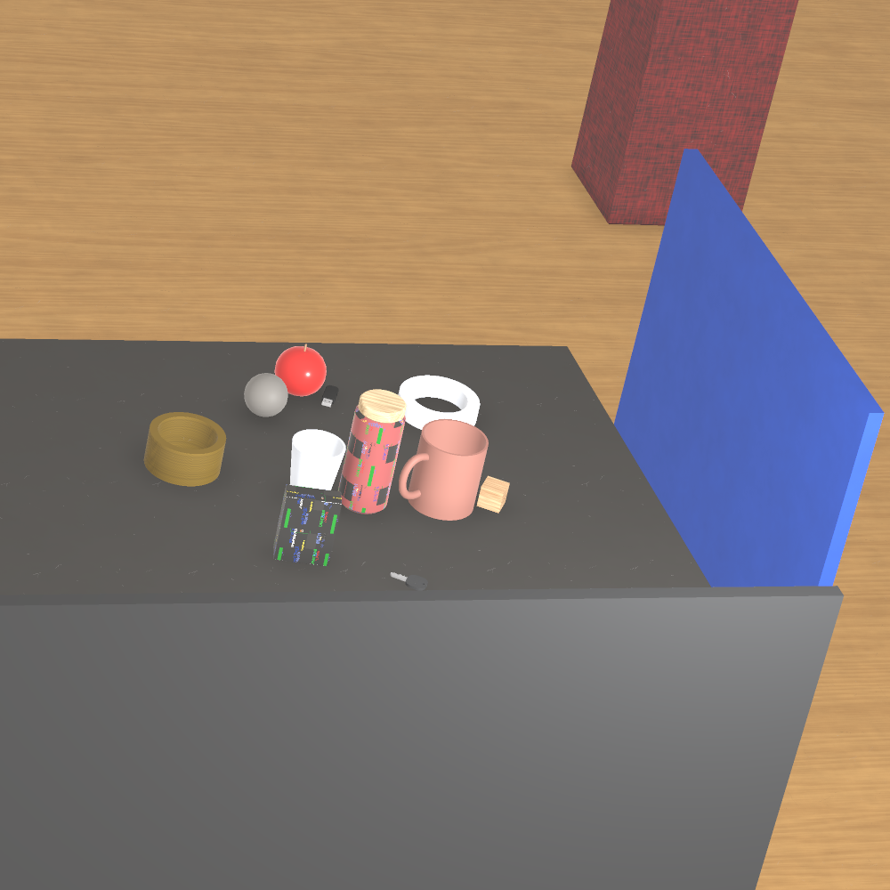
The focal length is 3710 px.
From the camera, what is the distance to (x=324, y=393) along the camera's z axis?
4.873m

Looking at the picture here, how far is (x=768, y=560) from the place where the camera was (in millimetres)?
4759

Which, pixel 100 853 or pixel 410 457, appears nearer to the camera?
pixel 100 853

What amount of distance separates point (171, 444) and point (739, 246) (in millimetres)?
803

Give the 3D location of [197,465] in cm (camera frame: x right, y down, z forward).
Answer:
(-30.8, 2.5, 461.9)

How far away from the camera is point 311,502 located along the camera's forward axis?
4.489m

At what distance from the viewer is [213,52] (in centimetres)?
767.1

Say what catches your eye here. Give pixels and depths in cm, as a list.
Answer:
- block (493, 494): 471.0 cm
- cup (315, 458): 459.6 cm

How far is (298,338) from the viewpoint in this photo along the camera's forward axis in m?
6.740

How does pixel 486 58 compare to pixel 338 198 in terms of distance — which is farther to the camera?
pixel 486 58

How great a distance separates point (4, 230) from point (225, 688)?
9.373 feet

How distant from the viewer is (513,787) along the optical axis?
171.69 inches

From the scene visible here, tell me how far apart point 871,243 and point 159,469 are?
124.58 inches

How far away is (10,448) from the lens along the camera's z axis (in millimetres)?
4628

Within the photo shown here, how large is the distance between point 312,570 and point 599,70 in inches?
119.98

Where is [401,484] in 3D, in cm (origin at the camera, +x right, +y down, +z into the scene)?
(-5.4, 5.0, 464.3)

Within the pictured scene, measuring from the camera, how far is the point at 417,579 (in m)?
4.548

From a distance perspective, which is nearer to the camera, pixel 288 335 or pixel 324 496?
pixel 324 496
